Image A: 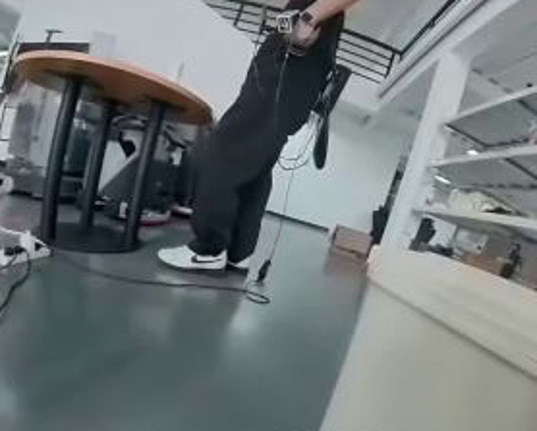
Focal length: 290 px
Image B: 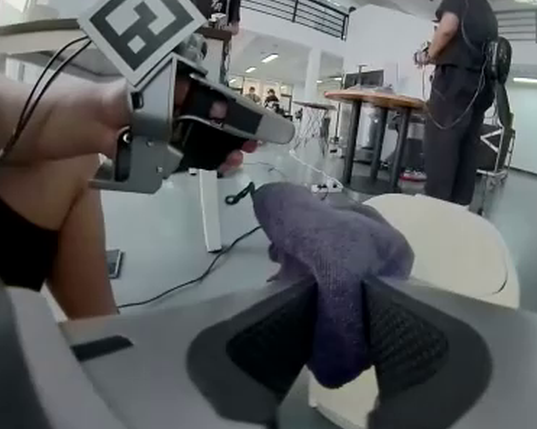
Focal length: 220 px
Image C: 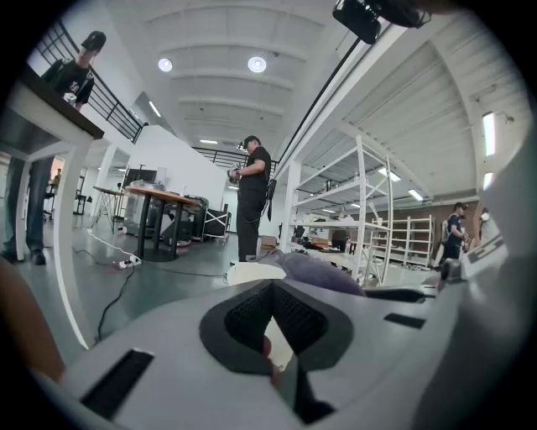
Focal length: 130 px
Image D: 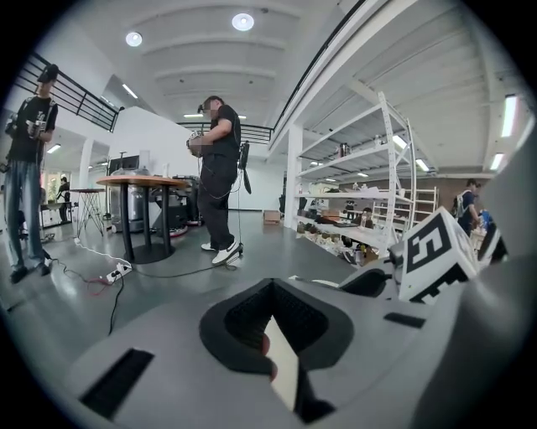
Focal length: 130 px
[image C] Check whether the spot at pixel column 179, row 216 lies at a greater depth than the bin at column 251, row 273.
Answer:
yes
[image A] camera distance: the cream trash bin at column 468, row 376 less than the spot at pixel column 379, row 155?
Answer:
yes
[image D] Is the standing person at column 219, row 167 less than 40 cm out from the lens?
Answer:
no
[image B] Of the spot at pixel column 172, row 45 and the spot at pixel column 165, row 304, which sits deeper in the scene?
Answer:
The spot at pixel column 165, row 304 is the more distant one.
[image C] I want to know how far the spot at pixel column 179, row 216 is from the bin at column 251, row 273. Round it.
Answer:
Straight line: 147 cm.
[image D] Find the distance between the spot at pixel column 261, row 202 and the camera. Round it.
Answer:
Roughly 598 cm from the viewpoint.
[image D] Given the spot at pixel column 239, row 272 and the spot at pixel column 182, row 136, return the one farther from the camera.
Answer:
The spot at pixel column 182, row 136 is farther.
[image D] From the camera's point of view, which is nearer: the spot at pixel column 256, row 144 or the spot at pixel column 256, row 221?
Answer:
The spot at pixel column 256, row 221 is closer to the camera.
